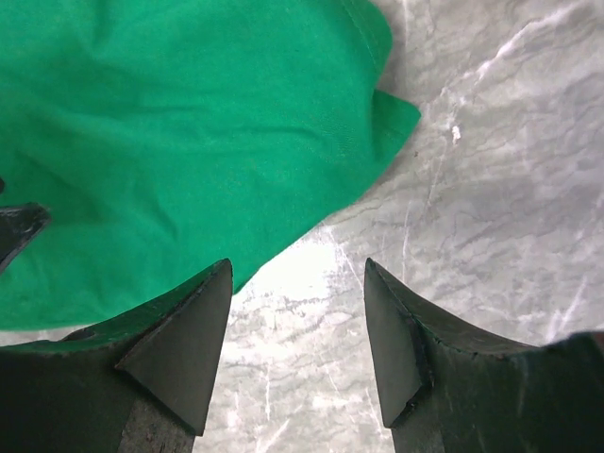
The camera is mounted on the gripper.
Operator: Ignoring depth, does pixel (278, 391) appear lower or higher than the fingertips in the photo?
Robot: lower
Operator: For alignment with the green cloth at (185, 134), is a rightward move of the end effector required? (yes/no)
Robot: no
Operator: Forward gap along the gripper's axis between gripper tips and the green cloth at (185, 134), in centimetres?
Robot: 9cm
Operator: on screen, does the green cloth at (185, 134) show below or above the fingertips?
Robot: above
